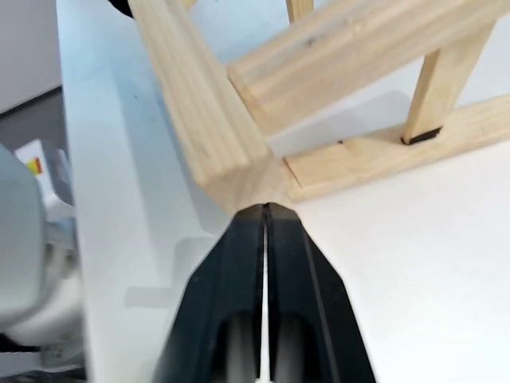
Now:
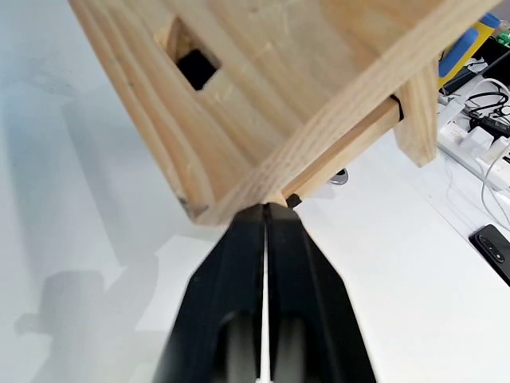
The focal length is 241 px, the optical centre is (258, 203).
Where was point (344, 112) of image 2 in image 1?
moved
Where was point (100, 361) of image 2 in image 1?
[314, 233]
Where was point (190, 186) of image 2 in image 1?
moved
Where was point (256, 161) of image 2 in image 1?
moved
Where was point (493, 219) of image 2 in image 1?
out of view
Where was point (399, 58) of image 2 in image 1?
moved
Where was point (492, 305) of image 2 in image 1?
out of view
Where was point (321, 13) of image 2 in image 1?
out of view
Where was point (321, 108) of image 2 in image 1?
moved
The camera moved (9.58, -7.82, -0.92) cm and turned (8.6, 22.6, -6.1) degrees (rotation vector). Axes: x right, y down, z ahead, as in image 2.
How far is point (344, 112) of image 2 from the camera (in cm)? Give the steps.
Same point in image 1: it moved, so can't triangulate
Depth by eye ≈ 9.2 cm
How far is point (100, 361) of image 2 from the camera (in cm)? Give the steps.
Same point in image 1: (314, 233)
Lens distortion: small
Corrected for the turn = (314, 233) rotated by (-8.6, -22.6, 6.1) degrees = (212, 271)
Shift in x = 212 − 100 = 112 px
Pixels from centre = 212 − 258 = -46 px
Depth = (focal length × move right − pixels from centre × move ahead) ÷ shift = (241 × 9.58 − (-46) × (-0.92)) ÷ 112 = (2308.78 − 42.32) ÷ 112 = 2266.46 ÷ 112 = 20.2 cm
